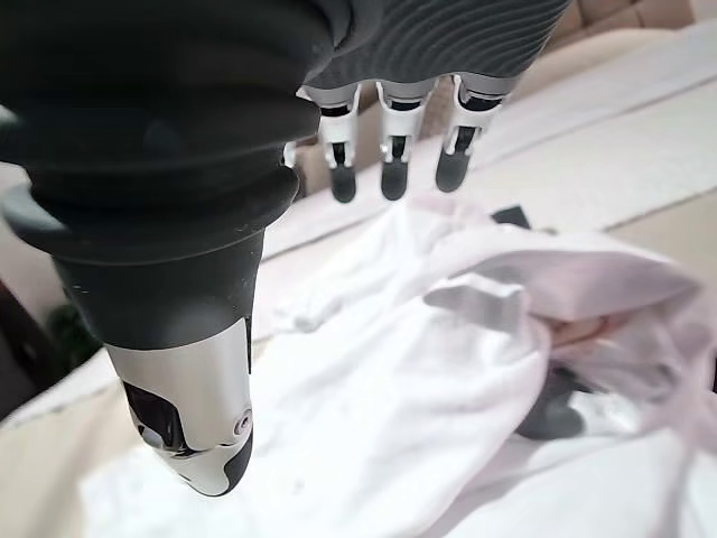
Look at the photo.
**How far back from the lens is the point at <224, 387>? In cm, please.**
8.4cm

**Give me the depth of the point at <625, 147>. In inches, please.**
19.2in

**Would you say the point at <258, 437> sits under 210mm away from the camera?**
No

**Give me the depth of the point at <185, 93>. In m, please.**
0.046m

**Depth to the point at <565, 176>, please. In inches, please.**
19.4in

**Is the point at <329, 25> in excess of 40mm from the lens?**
Yes

